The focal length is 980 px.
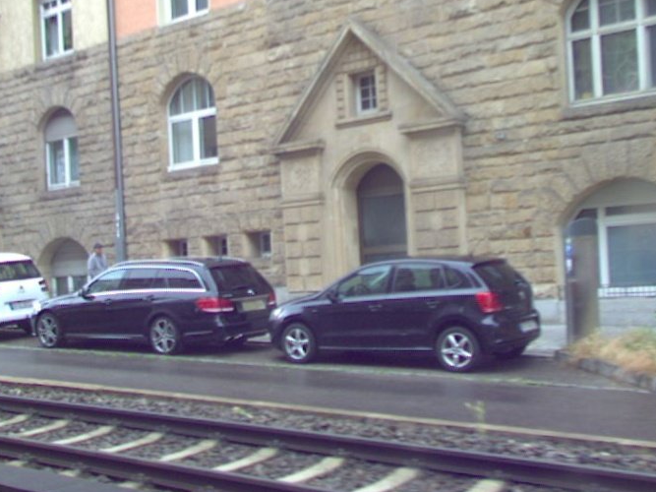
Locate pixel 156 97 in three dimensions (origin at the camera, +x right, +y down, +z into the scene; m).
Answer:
(-3.88, -3.24, 21.91)

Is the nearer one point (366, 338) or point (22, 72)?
point (366, 338)

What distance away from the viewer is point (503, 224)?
17.1 metres

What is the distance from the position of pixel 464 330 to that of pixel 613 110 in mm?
5381

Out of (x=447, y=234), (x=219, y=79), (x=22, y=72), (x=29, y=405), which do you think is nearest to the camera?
(x=29, y=405)

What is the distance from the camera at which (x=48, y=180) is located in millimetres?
24634

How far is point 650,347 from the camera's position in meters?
12.0

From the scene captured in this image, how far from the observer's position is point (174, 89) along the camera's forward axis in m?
21.9

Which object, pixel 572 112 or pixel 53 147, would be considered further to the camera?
pixel 53 147

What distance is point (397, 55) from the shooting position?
1825cm

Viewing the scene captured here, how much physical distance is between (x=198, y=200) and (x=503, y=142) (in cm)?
717

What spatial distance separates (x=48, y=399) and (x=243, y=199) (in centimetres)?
1096

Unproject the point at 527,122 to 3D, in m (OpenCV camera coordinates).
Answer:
(3.29, -2.00, 16.77)

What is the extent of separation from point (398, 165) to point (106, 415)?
400 inches

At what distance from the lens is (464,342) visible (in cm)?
1251

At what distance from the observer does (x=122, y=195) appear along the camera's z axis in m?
22.6

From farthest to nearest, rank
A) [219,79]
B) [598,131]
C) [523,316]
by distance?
[219,79]
[598,131]
[523,316]

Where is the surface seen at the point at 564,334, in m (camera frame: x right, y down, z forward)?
(3.54, 1.29, 15.19)

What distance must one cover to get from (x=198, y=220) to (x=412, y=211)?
5.42 metres

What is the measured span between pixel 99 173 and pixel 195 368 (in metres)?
10.8

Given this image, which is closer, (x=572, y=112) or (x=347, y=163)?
(x=572, y=112)

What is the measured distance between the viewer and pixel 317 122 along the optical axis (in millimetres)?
19228

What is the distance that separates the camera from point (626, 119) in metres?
15.8
